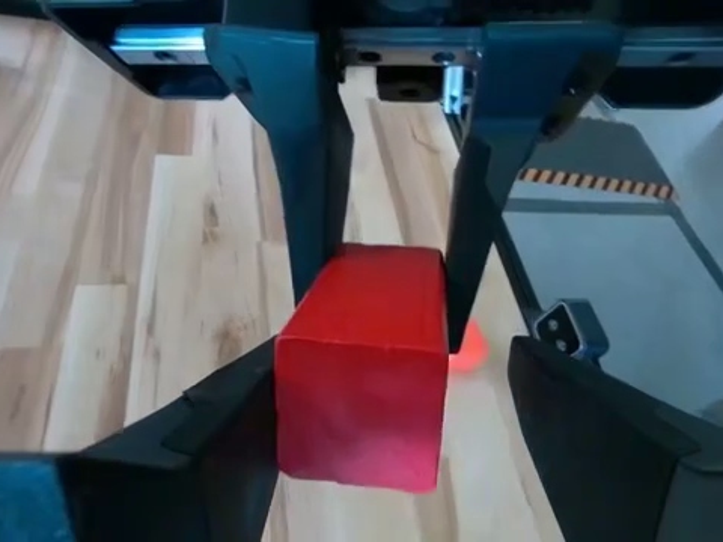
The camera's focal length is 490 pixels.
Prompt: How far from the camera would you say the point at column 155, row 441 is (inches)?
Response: 2.4 inches

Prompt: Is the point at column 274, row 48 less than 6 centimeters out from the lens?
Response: no

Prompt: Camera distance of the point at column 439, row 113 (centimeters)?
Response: 58.4 centimeters

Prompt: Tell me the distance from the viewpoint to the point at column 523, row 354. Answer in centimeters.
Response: 9.8 centimeters

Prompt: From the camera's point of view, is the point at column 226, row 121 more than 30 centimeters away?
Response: yes

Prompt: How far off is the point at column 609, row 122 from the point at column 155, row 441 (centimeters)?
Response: 262.9 centimeters

